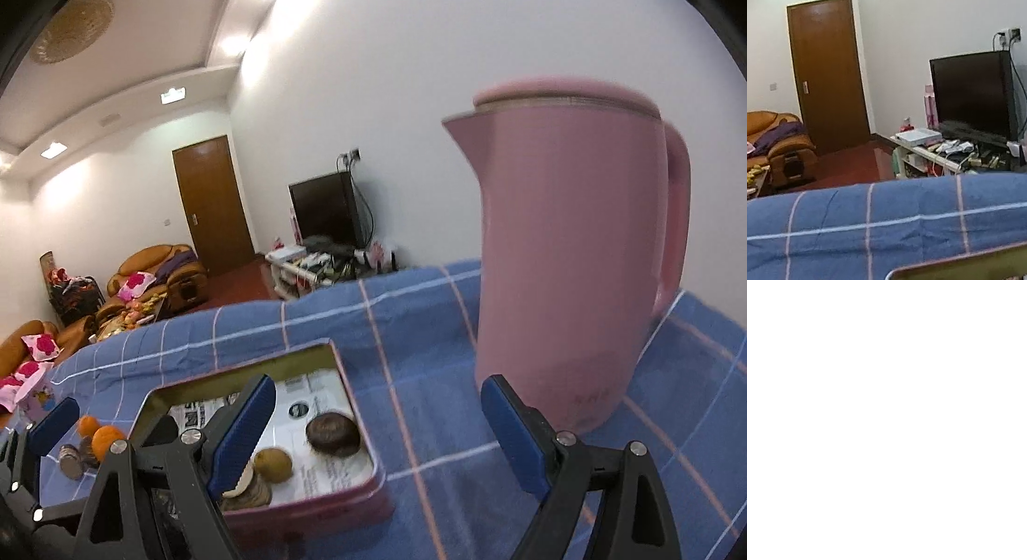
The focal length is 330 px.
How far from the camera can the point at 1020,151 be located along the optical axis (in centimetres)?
133.2

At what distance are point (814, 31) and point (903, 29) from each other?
5.743 feet

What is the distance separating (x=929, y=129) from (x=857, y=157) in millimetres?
1822

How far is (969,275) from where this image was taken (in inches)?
8.65

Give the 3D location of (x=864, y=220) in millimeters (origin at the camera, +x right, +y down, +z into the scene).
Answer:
(-23, 76, 306)

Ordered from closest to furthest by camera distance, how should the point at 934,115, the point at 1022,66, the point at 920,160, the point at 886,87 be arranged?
1. the point at 1022,66
2. the point at 920,160
3. the point at 934,115
4. the point at 886,87

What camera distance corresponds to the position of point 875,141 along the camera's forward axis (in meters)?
4.579

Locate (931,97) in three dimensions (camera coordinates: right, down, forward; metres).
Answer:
(0.317, -0.312, 2.344)

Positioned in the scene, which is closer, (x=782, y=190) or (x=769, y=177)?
(x=769, y=177)

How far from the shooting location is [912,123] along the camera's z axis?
316.1 centimetres

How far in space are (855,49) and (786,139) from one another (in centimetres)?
167.8

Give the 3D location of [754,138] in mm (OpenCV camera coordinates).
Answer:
(-1580, -73, 3635)

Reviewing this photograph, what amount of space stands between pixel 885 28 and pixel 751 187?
2.236 meters

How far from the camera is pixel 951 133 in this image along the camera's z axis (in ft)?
6.607

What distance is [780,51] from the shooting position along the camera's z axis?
4088 mm

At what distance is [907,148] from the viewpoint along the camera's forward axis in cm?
219.4

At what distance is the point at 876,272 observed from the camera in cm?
27.4

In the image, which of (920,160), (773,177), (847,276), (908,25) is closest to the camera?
(847,276)

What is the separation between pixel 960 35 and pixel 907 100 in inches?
48.47

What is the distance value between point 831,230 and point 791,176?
308.4 centimetres

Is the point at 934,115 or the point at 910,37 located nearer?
the point at 934,115

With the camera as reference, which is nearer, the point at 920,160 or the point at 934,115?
the point at 920,160

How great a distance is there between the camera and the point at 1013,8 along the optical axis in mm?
1494
